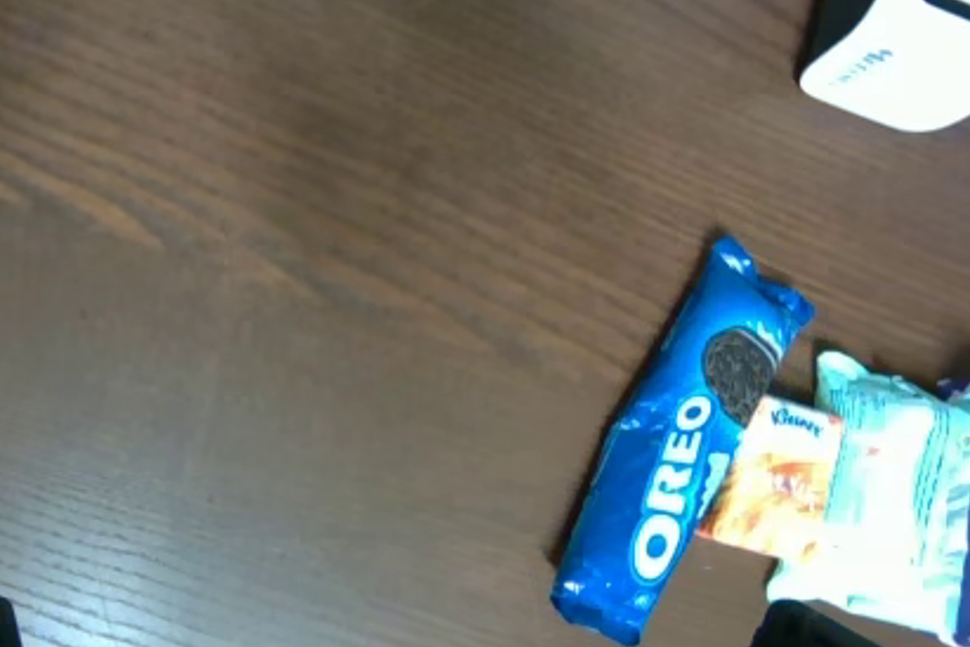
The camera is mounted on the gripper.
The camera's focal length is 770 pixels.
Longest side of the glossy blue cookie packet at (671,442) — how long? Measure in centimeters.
approx. 18.6 centimeters

